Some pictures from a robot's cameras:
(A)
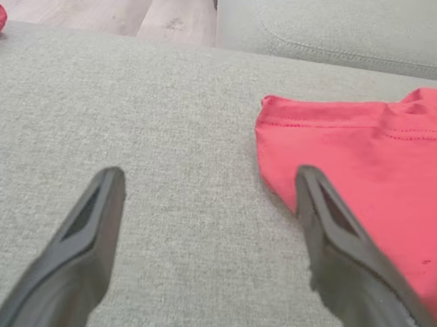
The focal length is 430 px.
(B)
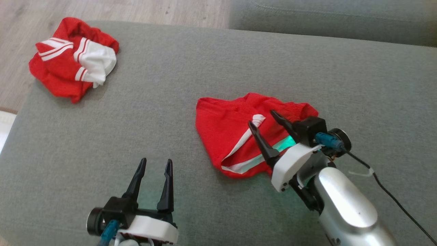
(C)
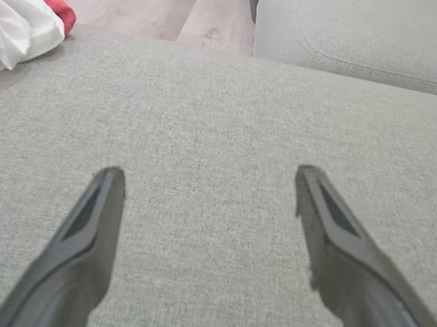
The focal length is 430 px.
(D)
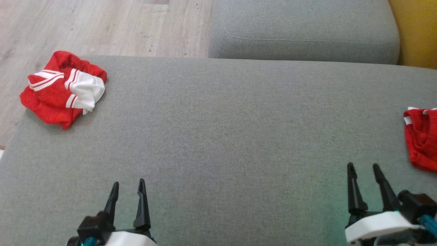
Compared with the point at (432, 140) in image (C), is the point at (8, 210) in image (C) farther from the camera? No
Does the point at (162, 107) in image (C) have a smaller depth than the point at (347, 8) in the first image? Yes
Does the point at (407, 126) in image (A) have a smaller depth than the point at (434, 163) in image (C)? Yes
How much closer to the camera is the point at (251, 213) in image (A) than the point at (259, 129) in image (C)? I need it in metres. 0.084
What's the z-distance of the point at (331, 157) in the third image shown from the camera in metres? 0.294
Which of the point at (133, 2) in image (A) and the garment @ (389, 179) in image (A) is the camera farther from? point at (133, 2) in image (A)
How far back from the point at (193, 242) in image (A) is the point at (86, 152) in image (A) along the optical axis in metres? 0.040
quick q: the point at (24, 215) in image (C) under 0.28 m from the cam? Yes
